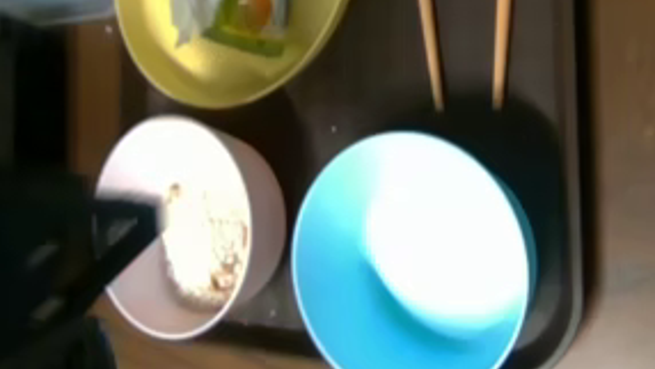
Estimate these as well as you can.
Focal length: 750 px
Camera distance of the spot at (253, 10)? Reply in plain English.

Close to 419mm.

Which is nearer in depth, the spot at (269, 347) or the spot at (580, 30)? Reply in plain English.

The spot at (580, 30) is nearer the lens.

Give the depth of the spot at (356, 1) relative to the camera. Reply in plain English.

Its depth is about 398mm.

